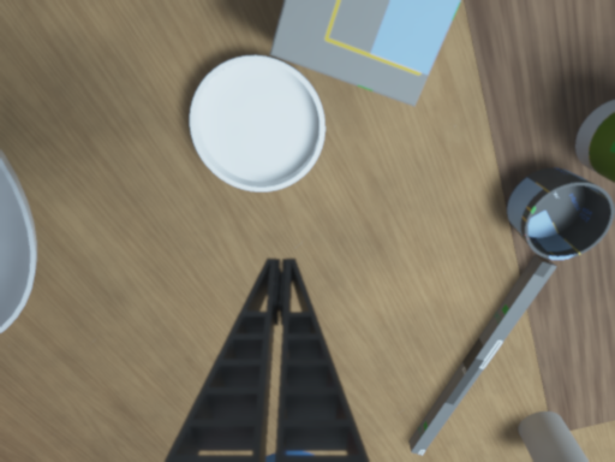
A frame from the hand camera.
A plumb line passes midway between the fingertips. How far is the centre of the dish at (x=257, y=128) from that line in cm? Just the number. 3.3
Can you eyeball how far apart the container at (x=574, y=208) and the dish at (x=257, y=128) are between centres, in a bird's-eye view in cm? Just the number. 21.0
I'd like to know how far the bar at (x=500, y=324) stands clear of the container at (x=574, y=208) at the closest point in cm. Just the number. 1.5
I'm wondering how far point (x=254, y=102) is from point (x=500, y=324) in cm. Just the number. 25.6
